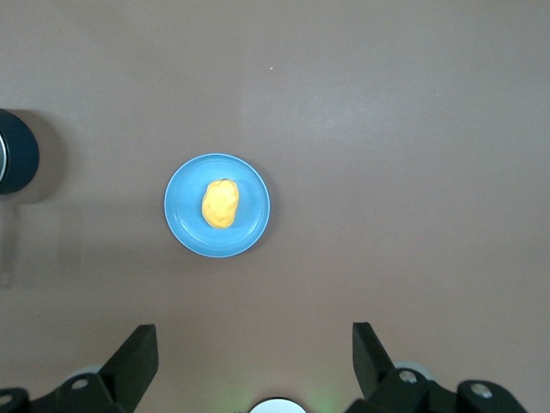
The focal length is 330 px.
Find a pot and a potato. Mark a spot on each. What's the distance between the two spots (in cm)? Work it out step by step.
Pot: pixel (17, 163), depth ≈ 56.7 cm
Potato: pixel (221, 204), depth ≈ 59.6 cm
Offset in the image plane ≈ 35.4 cm
Depth offset = 59.6 - 56.7 = 2.9 cm
Straight-line distance = √(offset in the image plane² + depth offset²) = √(35.4² + 2.9²) = 35.5 cm
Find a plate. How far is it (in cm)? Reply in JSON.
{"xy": [185, 211], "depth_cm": 63.8}
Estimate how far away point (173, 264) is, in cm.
66.3
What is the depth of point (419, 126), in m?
0.62
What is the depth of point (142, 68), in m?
0.60
